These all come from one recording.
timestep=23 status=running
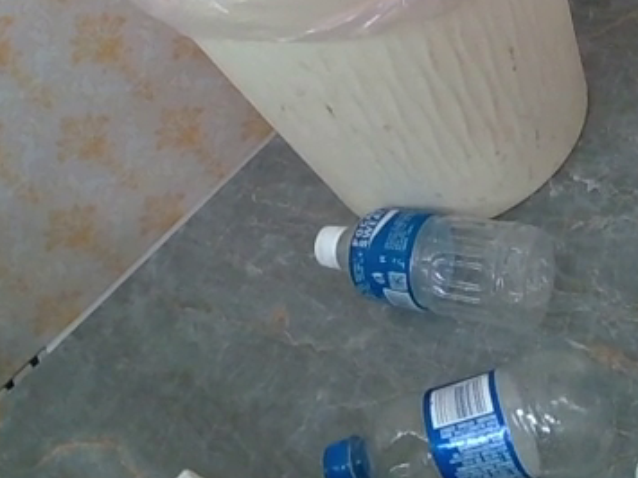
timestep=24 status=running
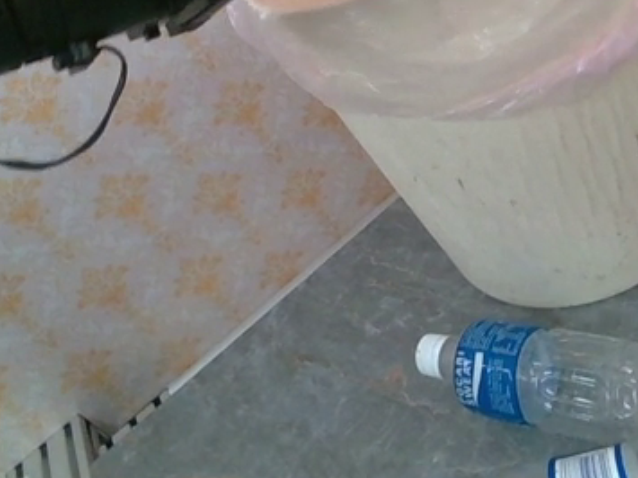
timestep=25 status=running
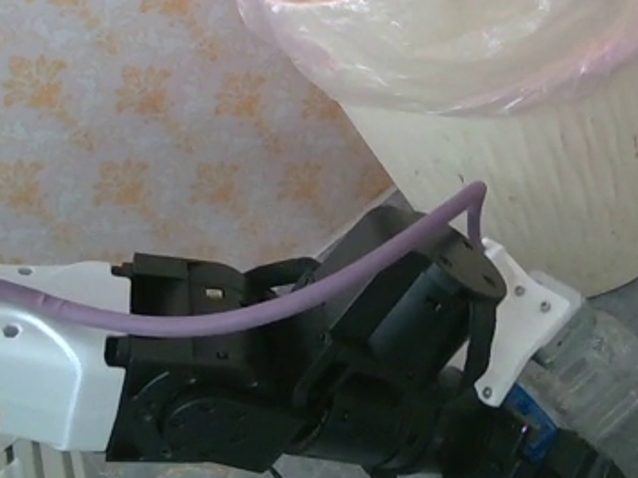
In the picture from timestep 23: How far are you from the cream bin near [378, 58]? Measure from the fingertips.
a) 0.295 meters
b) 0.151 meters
a
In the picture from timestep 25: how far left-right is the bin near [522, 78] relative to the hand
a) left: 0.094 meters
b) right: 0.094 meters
b
